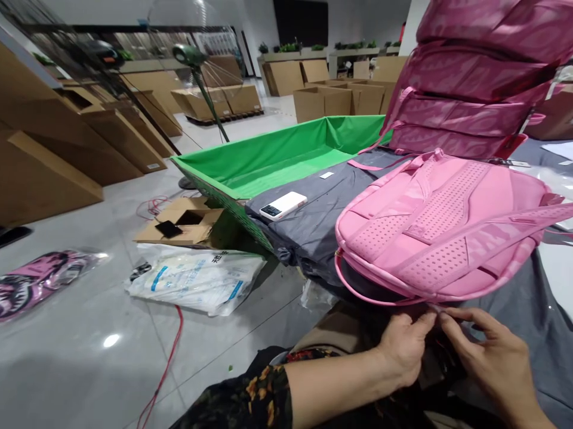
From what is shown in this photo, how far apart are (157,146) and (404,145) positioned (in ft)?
9.40

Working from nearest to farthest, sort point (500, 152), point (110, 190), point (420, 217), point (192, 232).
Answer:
point (420, 217) → point (500, 152) → point (192, 232) → point (110, 190)

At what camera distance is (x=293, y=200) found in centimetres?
59.0

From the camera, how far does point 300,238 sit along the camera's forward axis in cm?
49.1

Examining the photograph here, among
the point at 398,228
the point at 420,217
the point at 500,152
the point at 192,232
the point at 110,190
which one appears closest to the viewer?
the point at 398,228

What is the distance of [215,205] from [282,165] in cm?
119.6

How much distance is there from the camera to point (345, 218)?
0.37 m

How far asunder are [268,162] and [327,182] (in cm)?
160.9

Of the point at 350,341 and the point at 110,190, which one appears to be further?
the point at 110,190

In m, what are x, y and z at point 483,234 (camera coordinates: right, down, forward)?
(0.322, 0.044, 0.257)

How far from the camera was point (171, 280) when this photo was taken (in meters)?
1.11

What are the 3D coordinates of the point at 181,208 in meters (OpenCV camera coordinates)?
(-0.640, -0.053, 1.299)

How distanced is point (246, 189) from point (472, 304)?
167.3cm

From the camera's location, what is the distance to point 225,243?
1.17m

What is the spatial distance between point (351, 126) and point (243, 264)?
1984mm

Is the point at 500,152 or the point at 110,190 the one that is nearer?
the point at 500,152

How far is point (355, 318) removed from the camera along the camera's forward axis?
0.38 metres

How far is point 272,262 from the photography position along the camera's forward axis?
1.20 metres

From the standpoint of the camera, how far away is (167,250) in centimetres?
116.8

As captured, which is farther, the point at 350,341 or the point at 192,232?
the point at 192,232

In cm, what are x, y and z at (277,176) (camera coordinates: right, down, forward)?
(-8.6, -54.9, 206.2)

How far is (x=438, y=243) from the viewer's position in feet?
0.87

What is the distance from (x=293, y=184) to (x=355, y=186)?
0.23 meters
